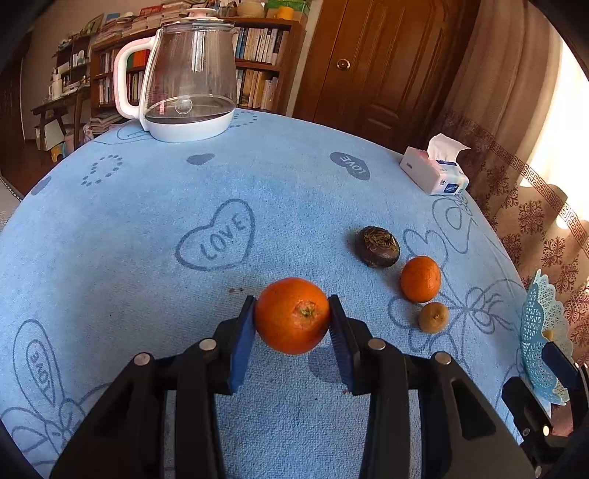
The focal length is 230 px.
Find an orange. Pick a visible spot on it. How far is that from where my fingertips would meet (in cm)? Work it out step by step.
Where the fingertips would meet: pixel (291, 302), depth ≈ 13.1 cm
Orange: pixel (291, 313), depth ≈ 9.8 cm
Forward = object depth - fingertip depth = 9.8 - 13.1 = -3.3 cm
Right of the fingertips ≈ 0.0 cm
Down from the fingertips ≈ -0.4 cm
Straight-line distance = √(forward² + right² + down²) = √((-3.3)² + 0.0² + (-0.4)²) = 3.3 cm
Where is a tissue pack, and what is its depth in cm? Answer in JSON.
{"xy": [434, 168], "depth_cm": 30.6}
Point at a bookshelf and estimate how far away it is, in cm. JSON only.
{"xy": [285, 70], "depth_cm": 88.2}
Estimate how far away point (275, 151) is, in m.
0.291
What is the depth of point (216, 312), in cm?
13.5
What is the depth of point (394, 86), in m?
0.947
